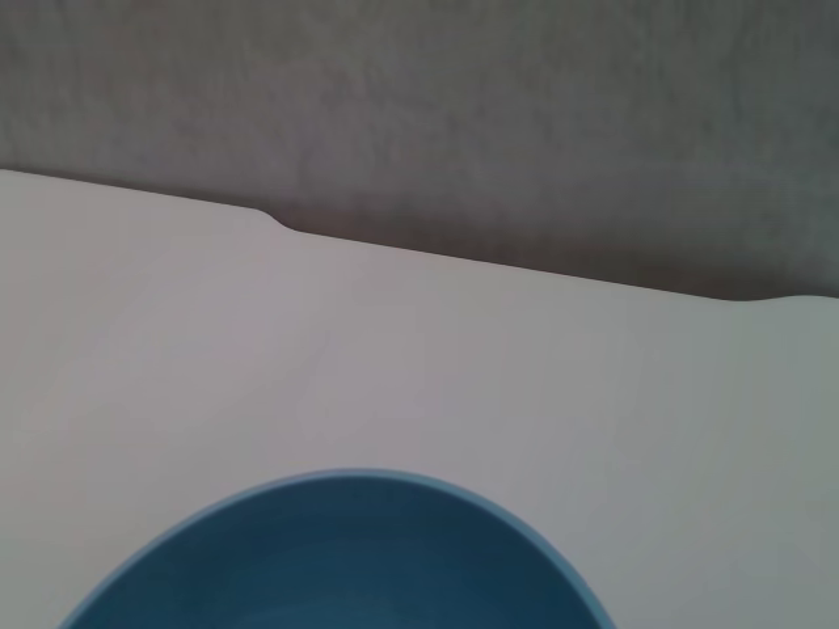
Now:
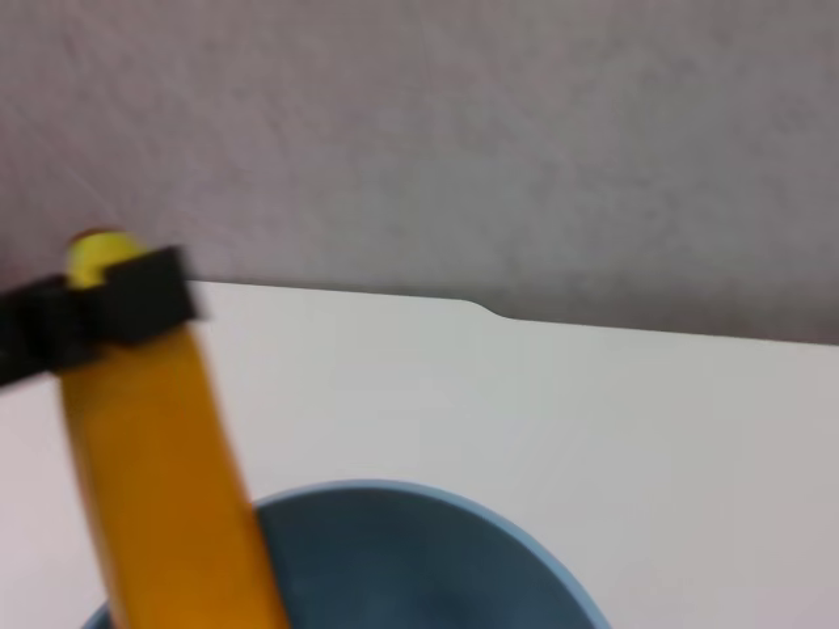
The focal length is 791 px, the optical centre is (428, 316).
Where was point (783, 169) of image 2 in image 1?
[552, 107]
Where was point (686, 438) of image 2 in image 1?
[433, 354]
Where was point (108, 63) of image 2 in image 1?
out of view
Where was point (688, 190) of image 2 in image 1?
[469, 119]
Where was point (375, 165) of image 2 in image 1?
[165, 55]
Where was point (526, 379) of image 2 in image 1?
[298, 291]
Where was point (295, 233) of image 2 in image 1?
[79, 121]
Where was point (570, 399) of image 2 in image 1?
[336, 312]
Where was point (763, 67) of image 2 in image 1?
[539, 2]
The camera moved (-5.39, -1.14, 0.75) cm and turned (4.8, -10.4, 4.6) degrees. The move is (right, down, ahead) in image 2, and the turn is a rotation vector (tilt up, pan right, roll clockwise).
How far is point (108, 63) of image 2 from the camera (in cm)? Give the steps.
Match in image 1: out of view, so can't triangulate
Depth ≈ 70.7 cm
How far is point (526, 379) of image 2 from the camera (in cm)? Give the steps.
Match in image 1: (298, 291)
Lens distortion: small
Corrected for the turn = (298, 291) rotated by (-4.8, 10.4, -4.6) degrees = (444, 362)
Disparity in x = 444 - 526 = -82 px
Pixels from centre = 444 - 428 = 16 px
Depth = (focal length · move right - pixels from centre · move ahead) / disparity = (791 · (-5.39) - 16 · 0.75) / (-82) = (-4263.49 - 12) / (-82) = -4275.49 / (-82) = 52.1 cm
